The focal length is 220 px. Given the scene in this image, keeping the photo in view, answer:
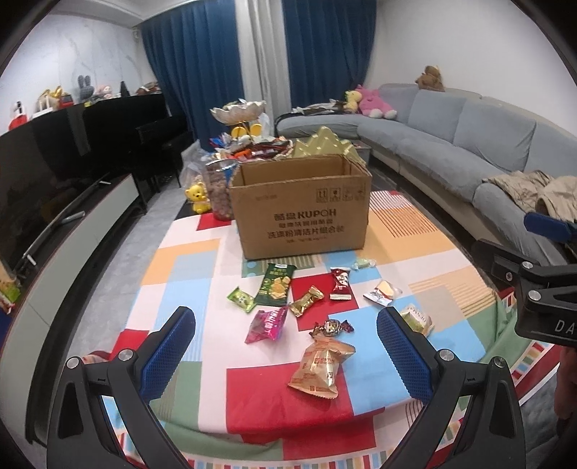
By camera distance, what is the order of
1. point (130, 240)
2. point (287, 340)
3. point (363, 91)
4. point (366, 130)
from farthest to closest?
point (363, 91)
point (366, 130)
point (130, 240)
point (287, 340)

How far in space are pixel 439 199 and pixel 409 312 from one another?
1.047m

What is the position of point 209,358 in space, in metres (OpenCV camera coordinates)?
(-0.107, 0.159, 0.271)

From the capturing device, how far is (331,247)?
0.406 m

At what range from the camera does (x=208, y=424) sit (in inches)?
7.55

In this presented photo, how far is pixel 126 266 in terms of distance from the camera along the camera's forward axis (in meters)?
1.092

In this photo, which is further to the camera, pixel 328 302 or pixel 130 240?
pixel 130 240

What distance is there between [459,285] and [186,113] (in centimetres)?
292.3

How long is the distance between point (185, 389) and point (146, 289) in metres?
0.240

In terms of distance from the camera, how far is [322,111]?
193.9cm

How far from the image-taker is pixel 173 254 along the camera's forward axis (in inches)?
18.42

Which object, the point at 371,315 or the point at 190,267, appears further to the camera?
the point at 190,267

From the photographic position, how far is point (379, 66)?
6.736 feet

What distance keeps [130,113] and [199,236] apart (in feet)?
6.605

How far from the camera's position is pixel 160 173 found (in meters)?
1.883

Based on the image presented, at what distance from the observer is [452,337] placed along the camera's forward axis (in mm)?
240

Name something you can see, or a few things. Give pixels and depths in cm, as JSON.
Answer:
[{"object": "small gold bar", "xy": [306, 301], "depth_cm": 32.3}, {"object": "small green candy", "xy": [241, 299], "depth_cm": 33.4}]

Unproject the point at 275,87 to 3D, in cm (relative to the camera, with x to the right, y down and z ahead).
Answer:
(-12.6, -190.7, 220.1)
